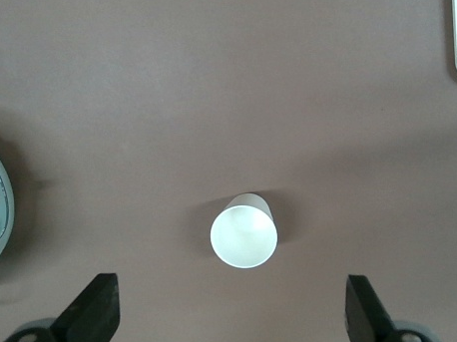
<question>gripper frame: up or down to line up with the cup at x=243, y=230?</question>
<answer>down</answer>
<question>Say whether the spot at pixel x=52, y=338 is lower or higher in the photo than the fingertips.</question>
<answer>lower</answer>
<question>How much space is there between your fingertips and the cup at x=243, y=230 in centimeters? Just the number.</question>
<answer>28.7</answer>
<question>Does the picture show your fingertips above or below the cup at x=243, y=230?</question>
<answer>below</answer>
